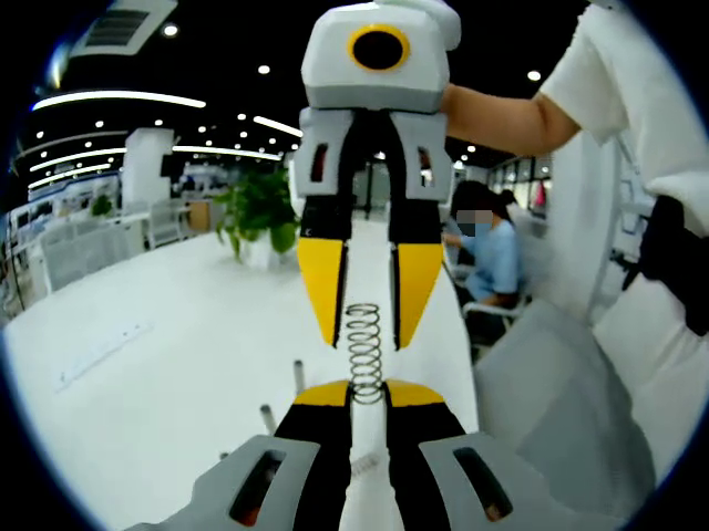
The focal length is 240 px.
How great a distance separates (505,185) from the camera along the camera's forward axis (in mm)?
4620

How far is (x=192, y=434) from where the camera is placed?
0.16 m

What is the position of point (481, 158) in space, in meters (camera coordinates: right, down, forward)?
(3.141, -2.978, 5.136)

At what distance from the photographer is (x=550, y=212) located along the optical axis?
2090mm

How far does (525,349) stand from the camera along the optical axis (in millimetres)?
254

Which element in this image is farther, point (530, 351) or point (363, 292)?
point (363, 292)

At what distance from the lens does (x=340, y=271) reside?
101 mm

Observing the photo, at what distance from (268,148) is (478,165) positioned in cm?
561.5

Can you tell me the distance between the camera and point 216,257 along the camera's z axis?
2.356ft

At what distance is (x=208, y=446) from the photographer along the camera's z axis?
0.16 meters

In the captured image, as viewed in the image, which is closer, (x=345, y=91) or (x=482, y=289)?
(x=345, y=91)

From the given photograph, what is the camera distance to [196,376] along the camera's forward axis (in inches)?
9.77

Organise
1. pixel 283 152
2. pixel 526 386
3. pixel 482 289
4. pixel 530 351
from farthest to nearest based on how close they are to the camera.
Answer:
1. pixel 283 152
2. pixel 482 289
3. pixel 530 351
4. pixel 526 386

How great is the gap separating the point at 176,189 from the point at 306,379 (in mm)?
5515

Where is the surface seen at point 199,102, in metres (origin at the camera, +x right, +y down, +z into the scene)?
(-3.006, -3.137, 2.705)

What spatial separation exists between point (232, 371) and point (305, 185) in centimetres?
29.8

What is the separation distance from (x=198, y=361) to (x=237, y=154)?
20.775 ft

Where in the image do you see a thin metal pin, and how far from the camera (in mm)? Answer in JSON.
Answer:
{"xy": [268, 419], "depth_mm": 179}
